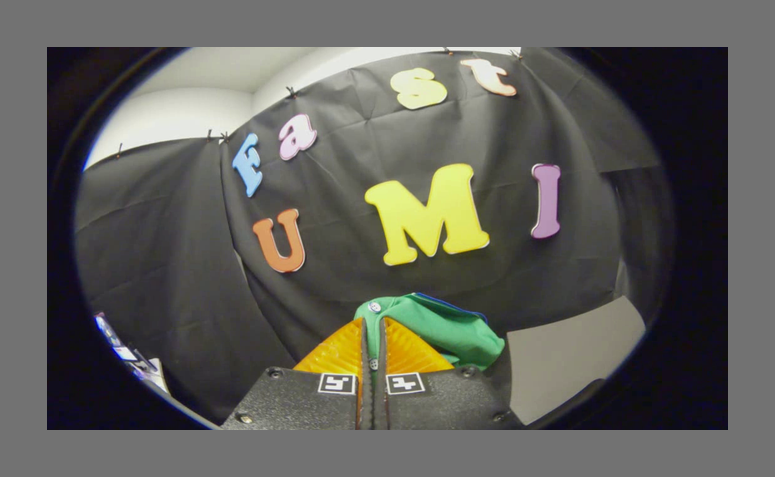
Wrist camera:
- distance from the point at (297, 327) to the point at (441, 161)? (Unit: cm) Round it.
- 111 cm or so.
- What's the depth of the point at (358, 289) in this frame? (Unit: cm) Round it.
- Approximately 77 cm.
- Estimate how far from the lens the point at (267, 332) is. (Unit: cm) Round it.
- Depth: 82 cm.
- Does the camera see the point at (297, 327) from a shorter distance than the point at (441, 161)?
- no
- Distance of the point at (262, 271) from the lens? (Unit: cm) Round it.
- 83 cm or so.
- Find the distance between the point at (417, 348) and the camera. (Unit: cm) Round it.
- 10 cm, roughly.
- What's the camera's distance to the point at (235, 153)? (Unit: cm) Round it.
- Estimated at 80 cm.
